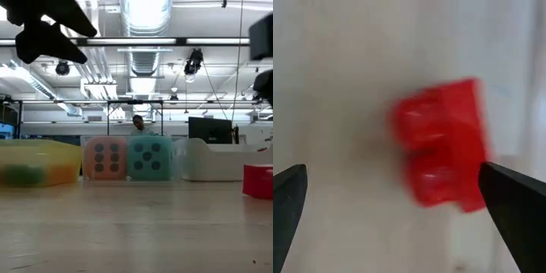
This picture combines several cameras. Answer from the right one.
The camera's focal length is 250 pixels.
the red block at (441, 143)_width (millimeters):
43
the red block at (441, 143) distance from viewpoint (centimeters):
11.9
